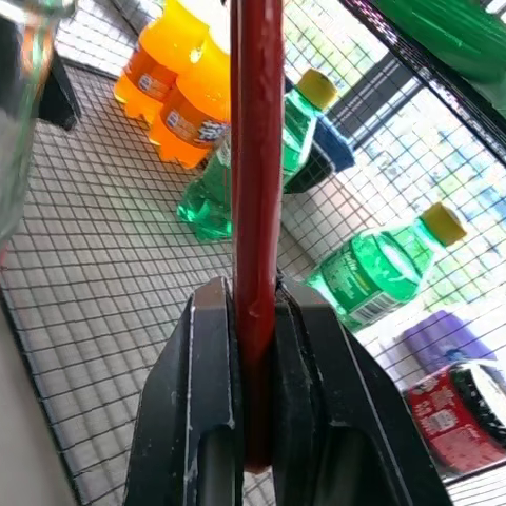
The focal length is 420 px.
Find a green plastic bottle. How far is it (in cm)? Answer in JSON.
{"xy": [376, 273], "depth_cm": 28.7}
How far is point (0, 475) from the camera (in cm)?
16.7
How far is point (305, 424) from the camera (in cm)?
6.0
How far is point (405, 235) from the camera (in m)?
0.292
